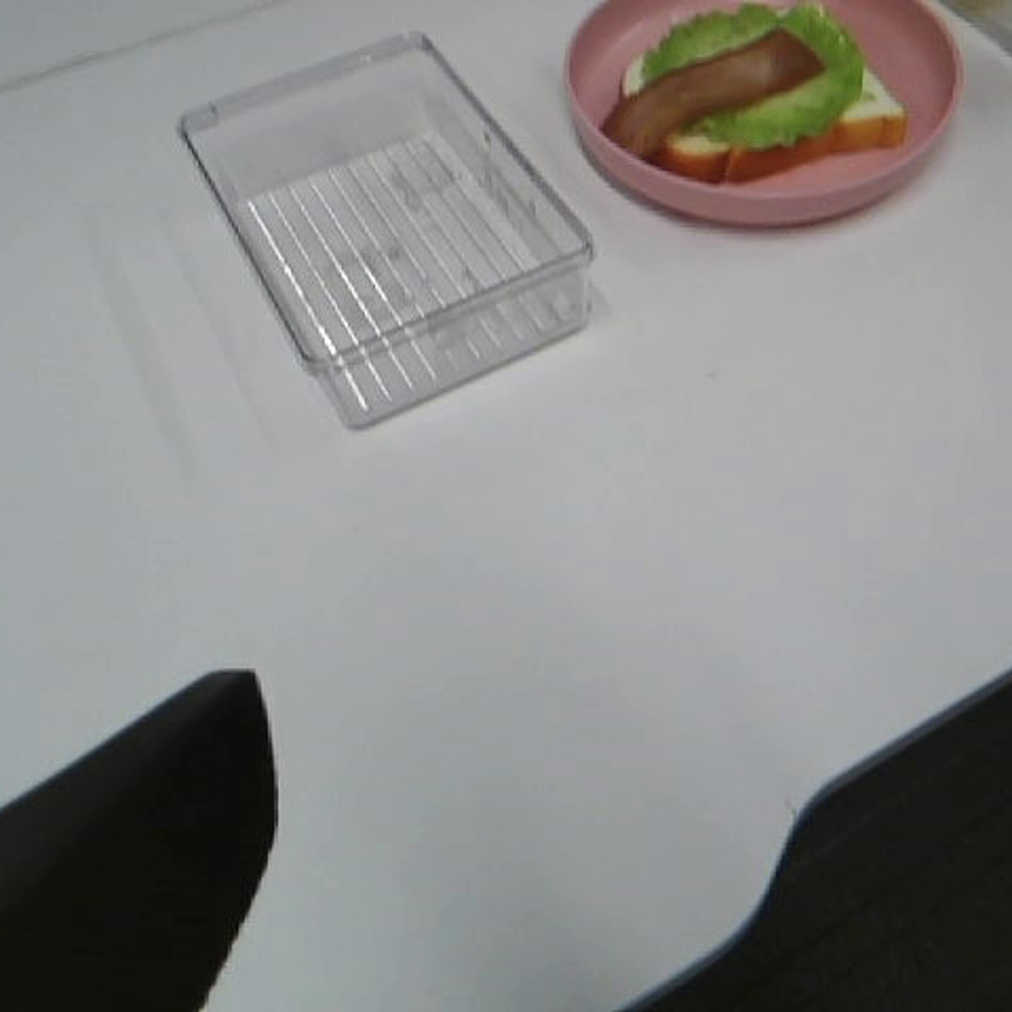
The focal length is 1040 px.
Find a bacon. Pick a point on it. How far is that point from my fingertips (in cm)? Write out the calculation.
Where the fingertips would meet: pixel (640, 733), depth ~ 12.1 cm
Bacon: pixel (755, 72), depth ~ 53.6 cm
Ahead = object depth - fingertip depth = 53.6 - 12.1 = 41.5 cm
Right of the fingertips ~ 5.9 cm
Down from the fingertips ~ -23.0 cm
Straight-line distance = sqrt(ahead**2 + right**2 + down**2) = sqrt(41.5**2 + 5.9**2 + (-23.0)**2) = 47.8 cm
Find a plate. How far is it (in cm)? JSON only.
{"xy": [909, 47], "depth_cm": 57.6}
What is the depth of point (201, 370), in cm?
47.5
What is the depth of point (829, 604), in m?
0.394
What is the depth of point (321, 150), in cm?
55.1
